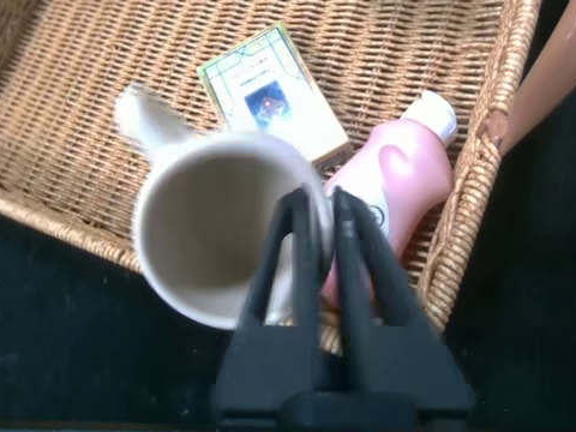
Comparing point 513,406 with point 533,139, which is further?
point 533,139

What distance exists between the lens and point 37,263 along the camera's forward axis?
27.2 centimetres

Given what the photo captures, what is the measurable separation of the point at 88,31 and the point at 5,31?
77 millimetres

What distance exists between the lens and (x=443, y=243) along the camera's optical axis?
142 millimetres

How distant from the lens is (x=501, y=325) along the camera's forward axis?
0.181m

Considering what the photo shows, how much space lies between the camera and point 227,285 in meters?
0.118

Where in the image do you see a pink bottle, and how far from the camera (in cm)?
(395, 168), 17.3 cm

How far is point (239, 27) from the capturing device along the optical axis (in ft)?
0.850

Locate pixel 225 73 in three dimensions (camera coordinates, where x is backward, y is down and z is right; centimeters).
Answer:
(-22.6, -8.2, -3.6)

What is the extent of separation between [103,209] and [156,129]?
13.4 cm

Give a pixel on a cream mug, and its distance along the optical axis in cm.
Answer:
(208, 228), 12.0 cm

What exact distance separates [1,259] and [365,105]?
275 millimetres

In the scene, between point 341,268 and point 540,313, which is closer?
point 341,268

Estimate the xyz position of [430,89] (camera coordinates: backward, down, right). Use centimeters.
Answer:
(-20.9, -6.8, 7.7)

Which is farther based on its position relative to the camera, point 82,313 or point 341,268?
point 82,313

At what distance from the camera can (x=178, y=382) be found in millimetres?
218

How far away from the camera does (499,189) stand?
0.196 meters

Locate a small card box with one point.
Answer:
(275, 96)

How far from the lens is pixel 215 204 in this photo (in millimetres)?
120
